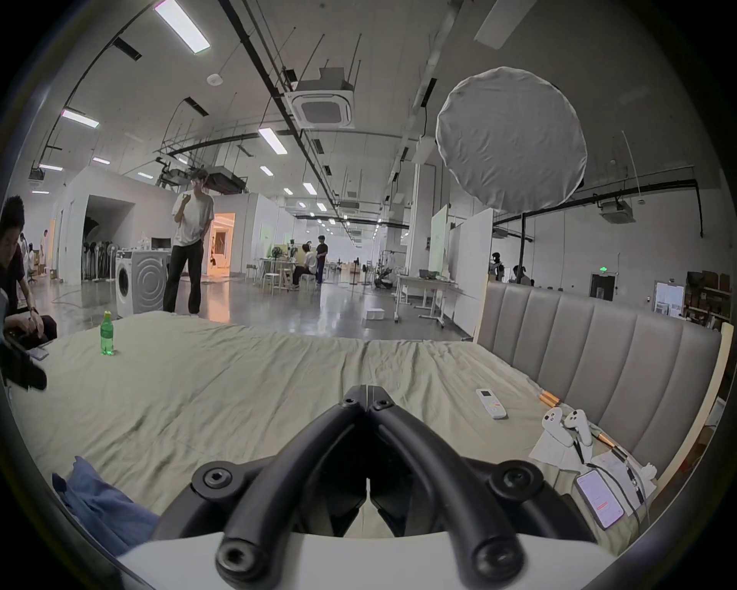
[request] Nearer to camera: the point at [249, 232], or the point at [347, 341]? Use a full sentence.
[reply] Between the point at [249, 232] and the point at [347, 341], the one that comes first in depth is the point at [347, 341].
[request] Please give distance of the point at [272, 261] from the point at [433, 108]. No need to be exact. Use a full sentence.
[reply] The point at [272, 261] and the point at [433, 108] sit about 5.5 m from each other.
[request] Which one is more distant from the lens: the point at [272, 261] or the point at [433, 108]? Use a full sentence.
[reply] Measured from the camera, the farther of the point at [272, 261] and the point at [433, 108] is the point at [272, 261].
[request] Estimate depth: the point at [247, 178]. No need to be exact. Use a full sentence.
[reply] The point at [247, 178] sits 6.3 m from the camera.
